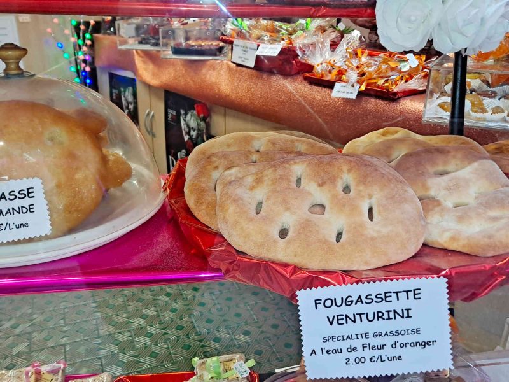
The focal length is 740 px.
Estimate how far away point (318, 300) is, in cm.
74.8
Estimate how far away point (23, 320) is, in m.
0.944
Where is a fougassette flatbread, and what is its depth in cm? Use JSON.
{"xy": [323, 214], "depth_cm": 75.3}
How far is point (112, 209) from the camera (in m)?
0.824
